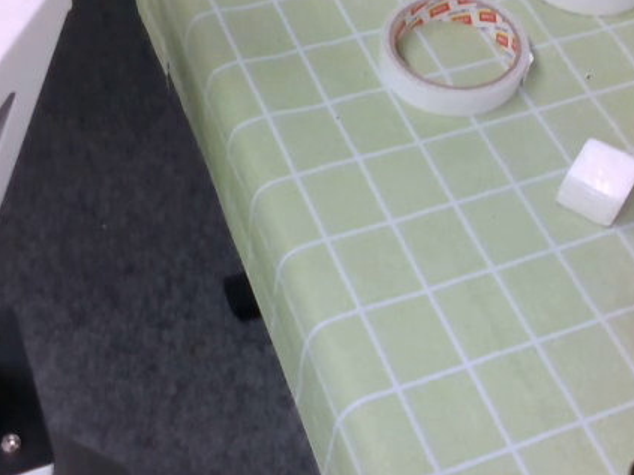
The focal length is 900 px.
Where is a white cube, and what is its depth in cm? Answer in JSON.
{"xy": [600, 179], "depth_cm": 50.9}
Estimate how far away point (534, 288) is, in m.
0.50
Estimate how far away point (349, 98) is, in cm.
56.9
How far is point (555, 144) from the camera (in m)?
0.56
